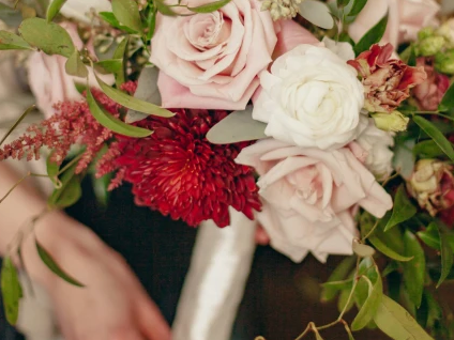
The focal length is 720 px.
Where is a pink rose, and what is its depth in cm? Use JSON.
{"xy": [313, 196], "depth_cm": 40.3}
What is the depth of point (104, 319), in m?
0.538
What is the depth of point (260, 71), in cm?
39.5
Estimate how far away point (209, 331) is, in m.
0.535
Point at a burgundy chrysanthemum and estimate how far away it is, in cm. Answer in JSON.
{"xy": [183, 170], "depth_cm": 40.5}
